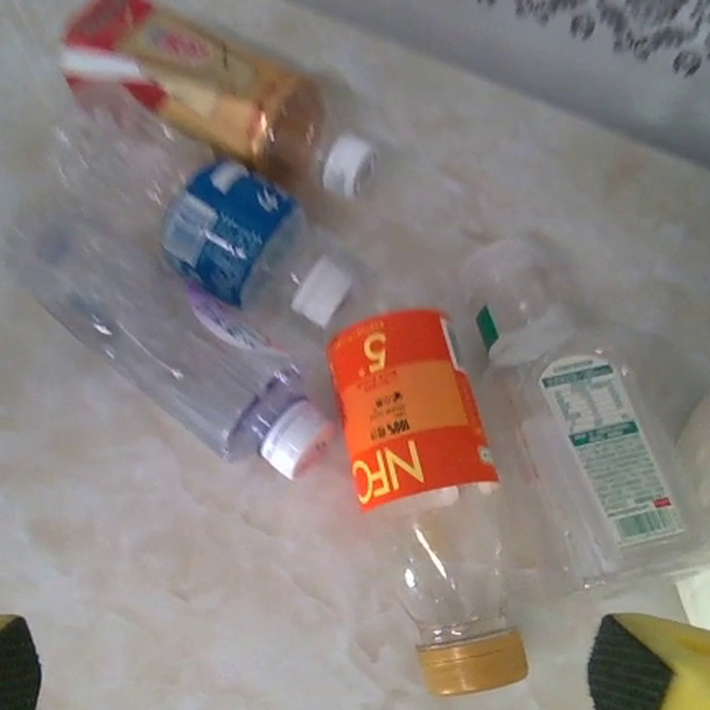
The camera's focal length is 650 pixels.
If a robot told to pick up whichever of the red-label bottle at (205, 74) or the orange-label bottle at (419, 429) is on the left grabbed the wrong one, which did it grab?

The orange-label bottle.

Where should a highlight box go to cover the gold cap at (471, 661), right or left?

Right.

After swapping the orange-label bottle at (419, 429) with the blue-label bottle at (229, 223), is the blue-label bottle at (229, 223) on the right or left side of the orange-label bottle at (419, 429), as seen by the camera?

Right.

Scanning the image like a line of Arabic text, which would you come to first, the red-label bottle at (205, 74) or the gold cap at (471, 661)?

The gold cap.

